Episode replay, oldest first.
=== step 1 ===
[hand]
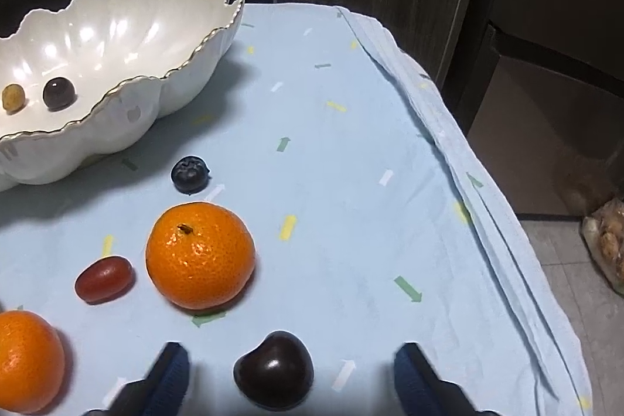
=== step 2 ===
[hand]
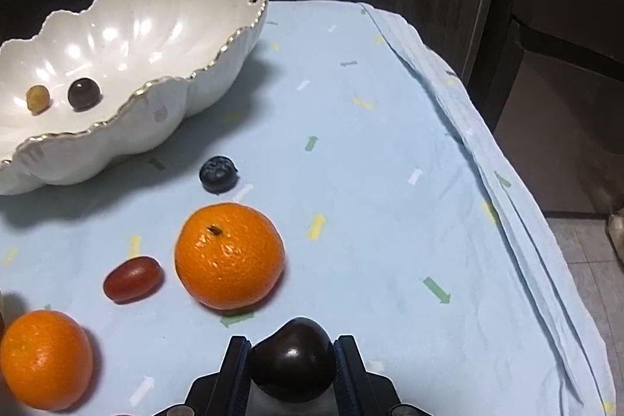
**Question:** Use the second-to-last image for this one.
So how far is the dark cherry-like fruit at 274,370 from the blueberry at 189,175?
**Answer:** About 116 mm apart.

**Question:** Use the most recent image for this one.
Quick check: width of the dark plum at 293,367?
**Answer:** 28 mm wide.

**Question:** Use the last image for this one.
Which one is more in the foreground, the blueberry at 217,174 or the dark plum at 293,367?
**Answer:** The nearer one is the dark plum.

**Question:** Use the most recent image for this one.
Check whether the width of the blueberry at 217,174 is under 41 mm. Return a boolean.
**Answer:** True

